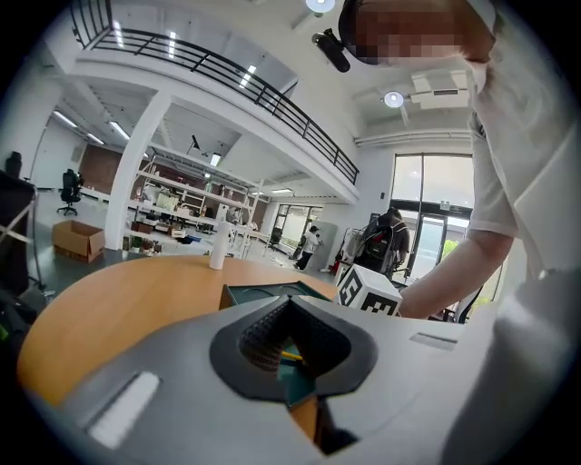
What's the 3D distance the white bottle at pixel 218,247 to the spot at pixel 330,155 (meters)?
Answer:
approx. 4.06 metres
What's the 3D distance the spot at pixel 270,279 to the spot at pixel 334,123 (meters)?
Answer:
approx. 4.72 metres
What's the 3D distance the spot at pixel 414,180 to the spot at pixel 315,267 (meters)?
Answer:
approx. 4.35 metres
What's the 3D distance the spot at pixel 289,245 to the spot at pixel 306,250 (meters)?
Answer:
approx. 2.26 metres
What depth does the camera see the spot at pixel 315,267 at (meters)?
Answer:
approx. 4.73 metres
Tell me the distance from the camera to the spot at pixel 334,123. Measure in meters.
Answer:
approx. 3.42 metres
